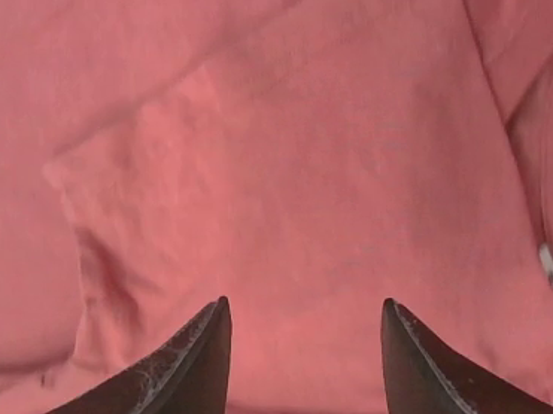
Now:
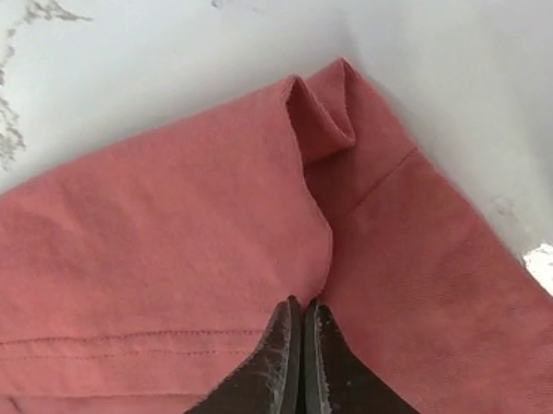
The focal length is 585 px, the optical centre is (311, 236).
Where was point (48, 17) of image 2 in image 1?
out of view
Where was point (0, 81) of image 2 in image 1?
out of view
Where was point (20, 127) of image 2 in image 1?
out of view
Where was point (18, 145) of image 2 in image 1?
out of view
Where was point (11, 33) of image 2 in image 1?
out of view
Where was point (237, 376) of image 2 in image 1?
on the gripper
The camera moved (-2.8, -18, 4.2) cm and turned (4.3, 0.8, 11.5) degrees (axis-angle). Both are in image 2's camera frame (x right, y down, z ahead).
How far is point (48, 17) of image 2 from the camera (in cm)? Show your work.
Match in image 1: out of view, so can't triangulate
Estimated depth ≈ 18.0 cm
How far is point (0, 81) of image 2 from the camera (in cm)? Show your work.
Match in image 1: out of view, so can't triangulate
Estimated depth ≈ 18.7 cm
